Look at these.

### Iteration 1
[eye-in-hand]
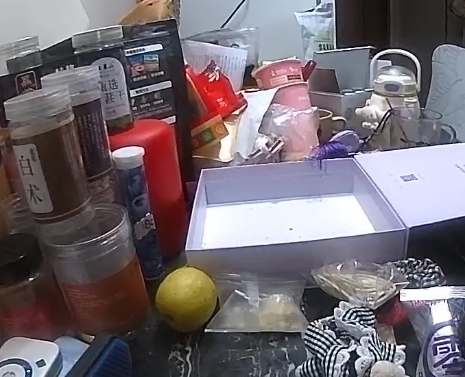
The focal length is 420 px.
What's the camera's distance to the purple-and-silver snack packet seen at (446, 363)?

24.9 cm.

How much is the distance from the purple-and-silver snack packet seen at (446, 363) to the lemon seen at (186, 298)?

21.8 cm.

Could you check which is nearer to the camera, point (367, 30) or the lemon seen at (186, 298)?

The lemon seen at (186, 298).

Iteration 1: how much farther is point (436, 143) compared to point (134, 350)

23.9 cm.


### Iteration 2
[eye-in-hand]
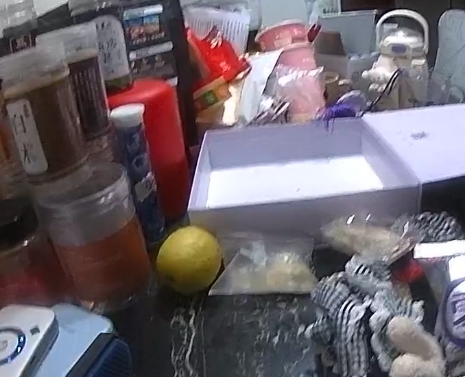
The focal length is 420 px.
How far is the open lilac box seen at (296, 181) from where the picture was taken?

52.8 cm.

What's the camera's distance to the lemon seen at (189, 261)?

34.1 cm.

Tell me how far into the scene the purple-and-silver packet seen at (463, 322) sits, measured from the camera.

23.5 cm.

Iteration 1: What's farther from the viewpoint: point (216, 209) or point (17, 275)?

Point (216, 209).

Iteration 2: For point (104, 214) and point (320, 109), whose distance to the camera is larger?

Point (320, 109).


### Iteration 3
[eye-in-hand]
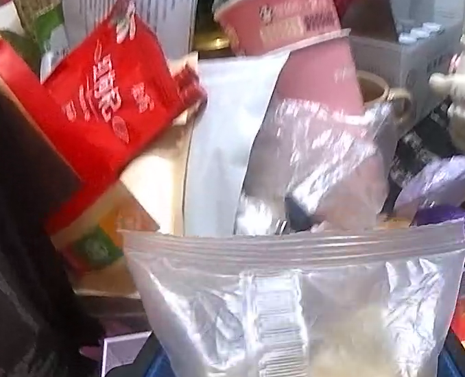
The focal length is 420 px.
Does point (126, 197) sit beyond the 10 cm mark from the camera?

Yes.

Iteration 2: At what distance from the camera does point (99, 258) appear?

33.4 cm.

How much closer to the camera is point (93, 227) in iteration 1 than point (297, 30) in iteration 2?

30.5 cm.

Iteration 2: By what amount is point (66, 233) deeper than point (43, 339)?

5.4 cm.

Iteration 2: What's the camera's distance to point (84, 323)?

30.4 cm.

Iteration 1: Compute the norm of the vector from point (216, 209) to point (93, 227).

26.8 cm.

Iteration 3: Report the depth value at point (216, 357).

8.5 cm.

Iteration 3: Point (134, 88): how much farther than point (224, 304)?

19.0 cm.

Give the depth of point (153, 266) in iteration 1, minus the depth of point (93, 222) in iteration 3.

26.5 cm.

